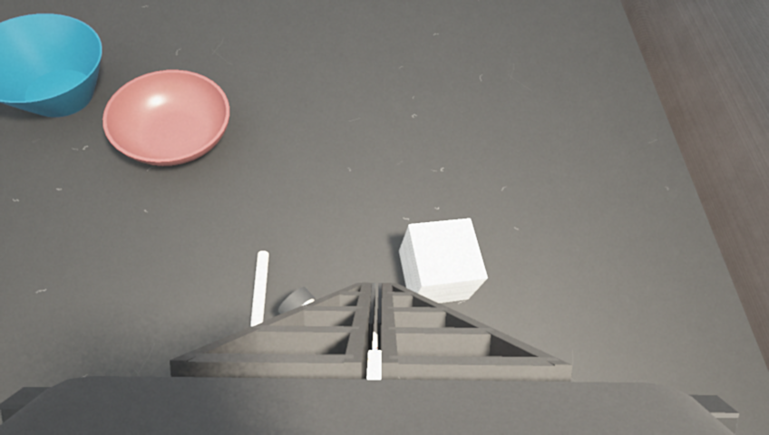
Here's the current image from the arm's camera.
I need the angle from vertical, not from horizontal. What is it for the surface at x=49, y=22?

26 deg

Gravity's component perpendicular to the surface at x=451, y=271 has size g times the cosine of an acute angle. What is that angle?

0 deg

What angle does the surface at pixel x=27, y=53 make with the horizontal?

61 deg

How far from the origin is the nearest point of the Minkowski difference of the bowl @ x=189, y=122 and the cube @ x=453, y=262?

21 cm

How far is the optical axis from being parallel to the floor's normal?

29 deg

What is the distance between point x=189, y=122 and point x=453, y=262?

33 cm

